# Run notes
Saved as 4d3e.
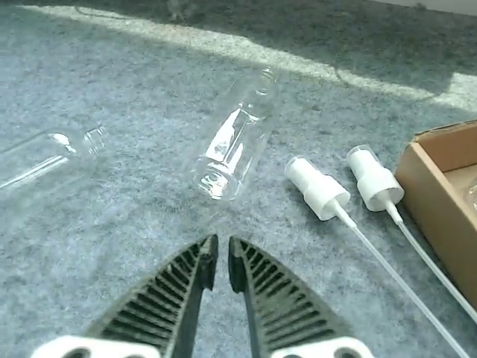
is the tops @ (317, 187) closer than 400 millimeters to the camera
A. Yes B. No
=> A.
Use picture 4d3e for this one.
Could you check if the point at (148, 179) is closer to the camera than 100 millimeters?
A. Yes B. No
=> B.
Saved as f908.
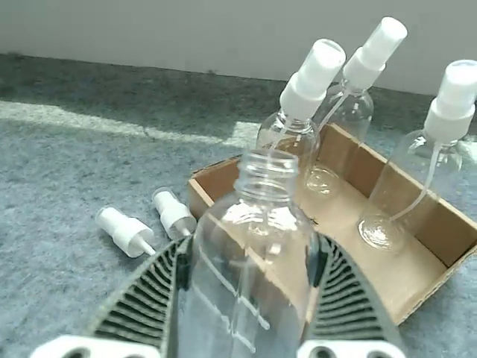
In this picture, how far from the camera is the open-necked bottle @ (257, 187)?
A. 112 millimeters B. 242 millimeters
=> A.
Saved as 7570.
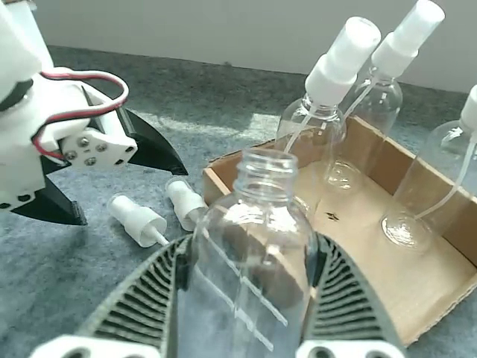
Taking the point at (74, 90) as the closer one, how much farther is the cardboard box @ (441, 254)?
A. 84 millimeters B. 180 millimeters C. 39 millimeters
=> A.
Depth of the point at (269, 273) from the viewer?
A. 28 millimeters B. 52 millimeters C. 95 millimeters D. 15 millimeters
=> C.
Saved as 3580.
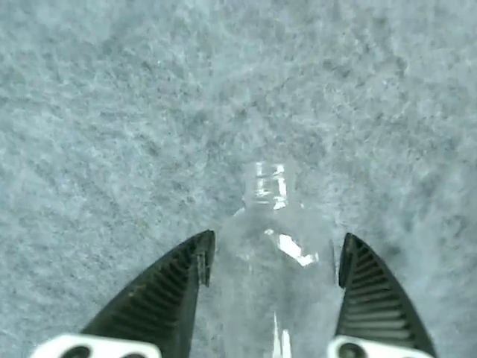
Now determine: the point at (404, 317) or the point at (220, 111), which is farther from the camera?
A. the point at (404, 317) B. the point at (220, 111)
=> B.
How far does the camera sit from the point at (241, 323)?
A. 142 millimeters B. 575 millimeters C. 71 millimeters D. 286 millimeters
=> A.
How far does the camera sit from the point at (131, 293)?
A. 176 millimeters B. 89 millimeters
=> B.
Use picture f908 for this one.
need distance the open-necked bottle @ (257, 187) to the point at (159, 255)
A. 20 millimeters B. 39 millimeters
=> B.
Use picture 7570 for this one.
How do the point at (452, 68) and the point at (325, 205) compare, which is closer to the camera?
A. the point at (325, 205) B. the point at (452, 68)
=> A.
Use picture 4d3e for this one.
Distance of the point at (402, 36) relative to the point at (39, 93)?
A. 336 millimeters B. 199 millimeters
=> A.
